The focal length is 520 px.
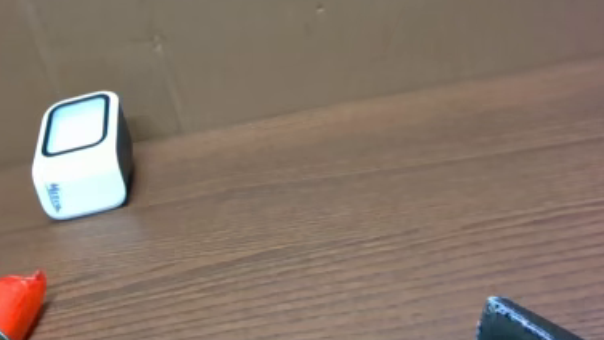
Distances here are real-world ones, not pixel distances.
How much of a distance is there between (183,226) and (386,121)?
24.7 centimetres

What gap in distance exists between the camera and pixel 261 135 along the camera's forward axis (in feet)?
1.978

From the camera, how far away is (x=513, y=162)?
468mm

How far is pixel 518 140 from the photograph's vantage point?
1.631ft

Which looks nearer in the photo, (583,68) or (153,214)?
(153,214)

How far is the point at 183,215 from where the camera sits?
0.482m

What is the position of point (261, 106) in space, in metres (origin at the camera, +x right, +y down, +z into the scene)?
(-0.050, -0.078, 0.637)

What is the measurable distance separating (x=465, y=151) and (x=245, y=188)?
203 millimetres

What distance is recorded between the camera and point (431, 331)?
328 mm

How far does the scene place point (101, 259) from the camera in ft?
1.448

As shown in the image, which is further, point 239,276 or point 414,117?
point 414,117

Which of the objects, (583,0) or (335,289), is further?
(583,0)

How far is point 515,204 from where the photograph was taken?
41.8cm

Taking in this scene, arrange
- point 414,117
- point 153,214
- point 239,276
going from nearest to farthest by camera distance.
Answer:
point 239,276 → point 153,214 → point 414,117

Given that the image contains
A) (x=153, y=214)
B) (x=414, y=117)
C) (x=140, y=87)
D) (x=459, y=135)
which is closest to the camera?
(x=153, y=214)

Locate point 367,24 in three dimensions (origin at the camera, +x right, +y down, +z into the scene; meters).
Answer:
(0.072, -0.164, 0.592)

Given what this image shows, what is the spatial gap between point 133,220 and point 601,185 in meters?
0.389

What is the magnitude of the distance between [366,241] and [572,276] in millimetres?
131

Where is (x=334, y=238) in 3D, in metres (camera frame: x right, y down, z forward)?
(0.023, 0.052, 0.417)

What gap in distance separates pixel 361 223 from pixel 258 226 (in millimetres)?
86

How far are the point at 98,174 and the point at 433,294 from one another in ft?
1.051

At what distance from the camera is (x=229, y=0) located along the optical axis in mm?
571

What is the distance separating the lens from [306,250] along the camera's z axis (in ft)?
1.344
